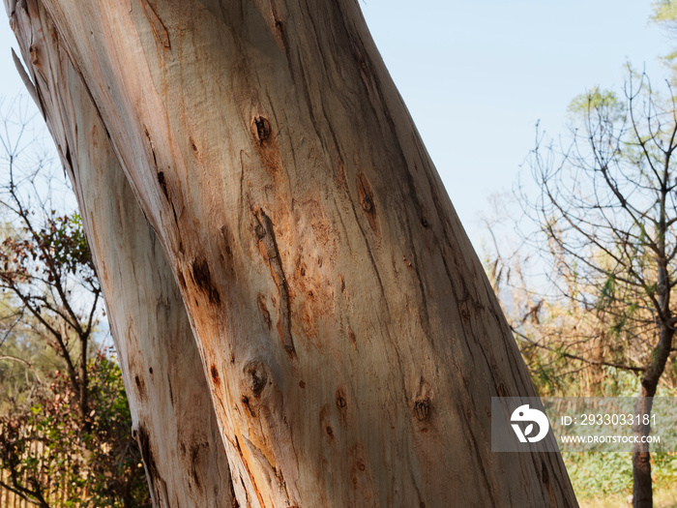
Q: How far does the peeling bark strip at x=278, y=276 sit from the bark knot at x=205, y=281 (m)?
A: 0.14 m
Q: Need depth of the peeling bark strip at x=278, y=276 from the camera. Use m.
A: 1.39 m
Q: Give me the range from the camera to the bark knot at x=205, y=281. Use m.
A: 1.44 m
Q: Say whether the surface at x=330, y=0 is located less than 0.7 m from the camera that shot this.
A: no
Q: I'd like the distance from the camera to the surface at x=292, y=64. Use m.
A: 1.43 m
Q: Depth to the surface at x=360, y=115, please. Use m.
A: 1.45 m
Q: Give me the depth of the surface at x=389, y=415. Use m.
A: 1.36 m
